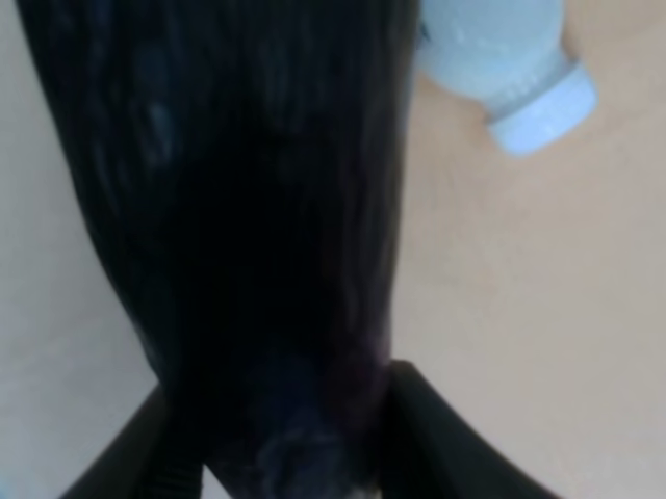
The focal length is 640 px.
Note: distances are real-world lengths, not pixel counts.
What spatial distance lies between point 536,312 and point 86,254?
20.3 centimetres

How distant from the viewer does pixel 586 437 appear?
30.7cm

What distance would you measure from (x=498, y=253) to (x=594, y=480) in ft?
0.407

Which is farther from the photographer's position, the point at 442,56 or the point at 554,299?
the point at 554,299

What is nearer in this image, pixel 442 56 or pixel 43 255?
pixel 442 56

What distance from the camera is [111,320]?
288 mm

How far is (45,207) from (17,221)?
1.4cm

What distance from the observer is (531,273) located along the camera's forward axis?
0.949ft

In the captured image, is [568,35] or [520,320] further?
[520,320]

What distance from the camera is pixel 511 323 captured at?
0.294 m

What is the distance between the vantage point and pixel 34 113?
0.268 meters

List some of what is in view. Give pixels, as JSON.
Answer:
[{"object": "eggplant", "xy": [261, 208]}]

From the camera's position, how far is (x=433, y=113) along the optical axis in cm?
27.3

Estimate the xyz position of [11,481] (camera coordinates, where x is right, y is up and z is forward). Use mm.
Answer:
(-155, -104, 304)

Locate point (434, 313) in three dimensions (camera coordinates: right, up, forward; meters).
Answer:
(0.044, -0.023, 0.292)

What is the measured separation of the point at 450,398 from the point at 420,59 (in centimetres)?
15.4

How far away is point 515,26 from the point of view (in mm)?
220

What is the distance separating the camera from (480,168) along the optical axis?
10.97 inches
